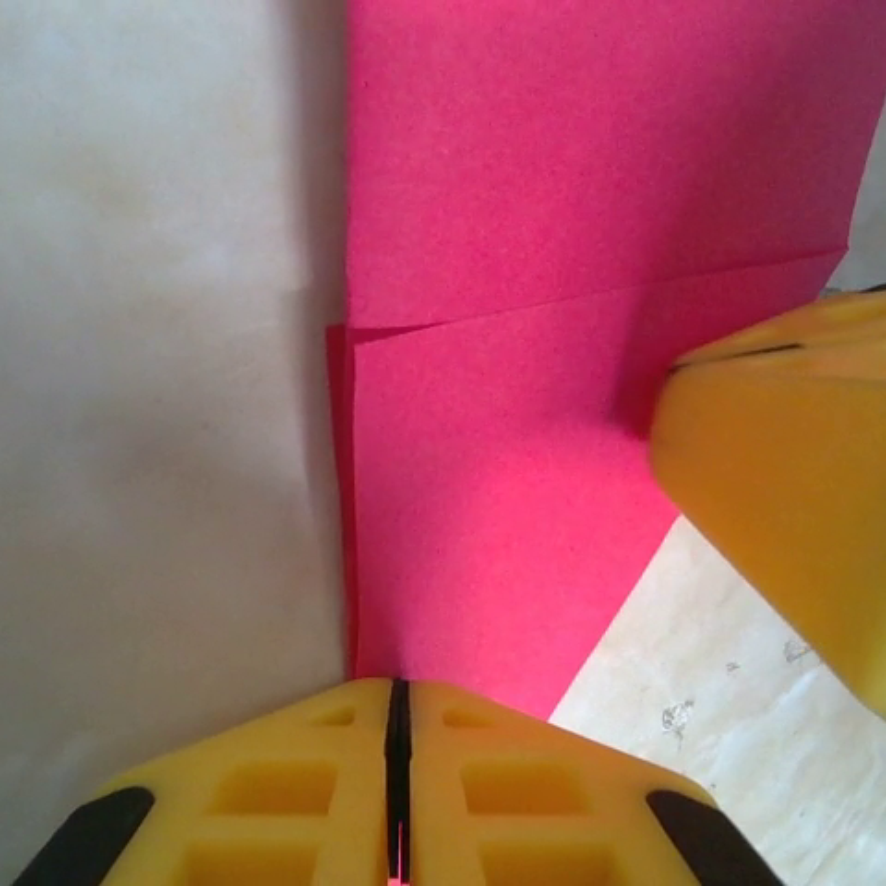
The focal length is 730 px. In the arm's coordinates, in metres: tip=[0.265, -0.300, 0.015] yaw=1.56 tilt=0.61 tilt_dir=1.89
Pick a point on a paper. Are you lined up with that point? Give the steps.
Paper: pixel (597, 185)
Spot straight below the gripper: (392, 707)
Offset right in the image ≈ 0.027 m
Offset up in the image ≈ 0.065 m
Image right, in the arm's axes = (cos(yaw), sin(yaw)) = (cos(1.56), sin(1.56)) = (0.011, 1.000)
Image up, in the arm's axes = (-sin(yaw), cos(yaw)) = (-1.000, 0.011)
Move = offset right × image right + offset up × image up = 0.027 × (0.011, 1.000) + 0.065 × (-1.000, 0.011) = (-0.065, 0.028) m
New position = tip + move = (0.265, -0.300) + (-0.065, 0.028) = (0.200, -0.272) m
Length of the move = √((-0.065)² + 0.028²) = 0.071 m
Lined up (within 0.02 m)? 0.071 ≥ 0.02, so no
